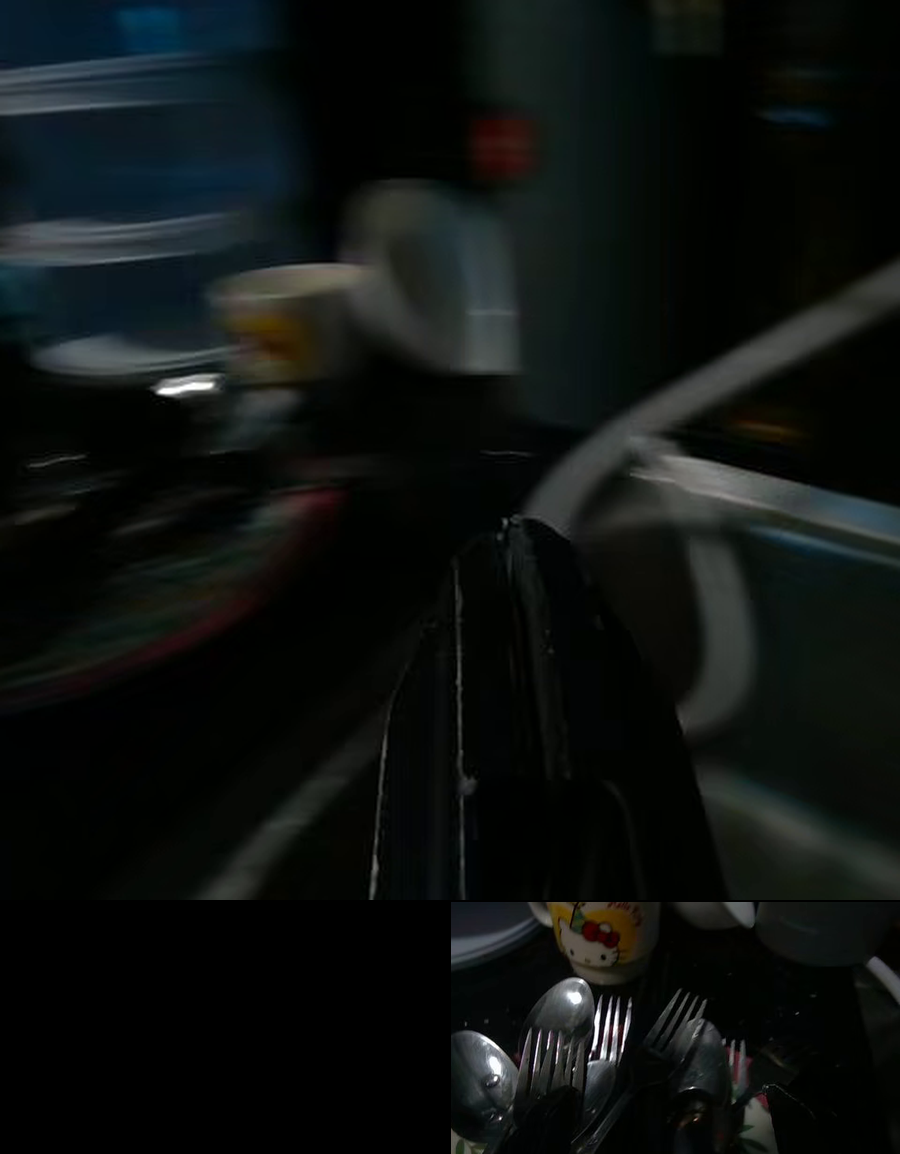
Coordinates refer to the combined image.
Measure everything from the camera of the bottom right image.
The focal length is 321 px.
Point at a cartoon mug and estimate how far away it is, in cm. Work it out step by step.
Position in the image: (602, 921)
Edges: (553, 924), (658, 924)
Size in pixels = 658 - 553 = 105 px
Real size: about 7.4 cm
Depth = focal length * real size / size in pixels = 321 * 7.4 / 105 = 22.6 cm
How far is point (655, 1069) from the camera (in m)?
0.17
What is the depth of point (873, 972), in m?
0.27
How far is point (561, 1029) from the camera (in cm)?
18.3
